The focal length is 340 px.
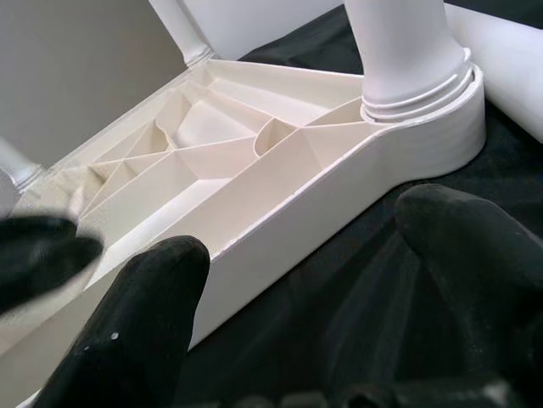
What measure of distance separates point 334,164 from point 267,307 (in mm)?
78

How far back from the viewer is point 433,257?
0.275 ft

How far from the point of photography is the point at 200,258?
0.10m

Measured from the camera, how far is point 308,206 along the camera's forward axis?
0.17m

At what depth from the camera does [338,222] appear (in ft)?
0.58

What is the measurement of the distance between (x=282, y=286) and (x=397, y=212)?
8.9 centimetres

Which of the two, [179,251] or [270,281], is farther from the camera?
[270,281]

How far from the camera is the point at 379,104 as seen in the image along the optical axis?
6.69 inches

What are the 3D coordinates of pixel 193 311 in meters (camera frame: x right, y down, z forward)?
(-0.020, 0.029, 0.089)

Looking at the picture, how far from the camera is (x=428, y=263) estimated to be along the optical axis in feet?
0.29

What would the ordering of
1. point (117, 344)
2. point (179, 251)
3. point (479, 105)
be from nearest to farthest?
point (117, 344) → point (179, 251) → point (479, 105)

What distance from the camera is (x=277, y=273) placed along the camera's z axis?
17.8cm

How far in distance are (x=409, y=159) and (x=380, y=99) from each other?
33mm

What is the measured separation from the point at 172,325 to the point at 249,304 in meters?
0.10

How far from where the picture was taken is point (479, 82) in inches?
6.21

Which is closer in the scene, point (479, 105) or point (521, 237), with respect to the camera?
point (521, 237)

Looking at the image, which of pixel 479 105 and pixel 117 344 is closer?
pixel 117 344

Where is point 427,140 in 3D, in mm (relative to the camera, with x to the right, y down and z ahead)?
(73, -28, 162)

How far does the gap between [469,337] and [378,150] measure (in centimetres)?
10.9

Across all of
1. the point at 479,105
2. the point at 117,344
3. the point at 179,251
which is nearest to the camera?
the point at 117,344

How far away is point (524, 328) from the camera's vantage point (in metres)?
0.06

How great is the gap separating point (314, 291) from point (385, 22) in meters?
0.12

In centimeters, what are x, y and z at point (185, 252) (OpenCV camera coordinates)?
(-2.2, 1.4, 8.9)
